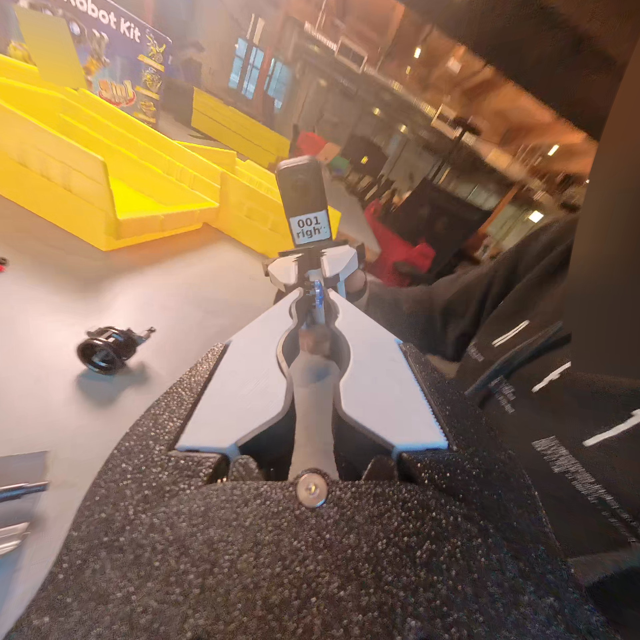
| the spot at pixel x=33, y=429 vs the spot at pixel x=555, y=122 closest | spot at pixel x=33, y=429 |
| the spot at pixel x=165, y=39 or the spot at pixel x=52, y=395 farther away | spot at pixel x=165, y=39 |
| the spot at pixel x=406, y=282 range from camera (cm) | 106 |
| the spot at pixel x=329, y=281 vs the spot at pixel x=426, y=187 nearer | spot at pixel x=329, y=281 |
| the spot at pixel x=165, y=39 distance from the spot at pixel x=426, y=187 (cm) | 118 |
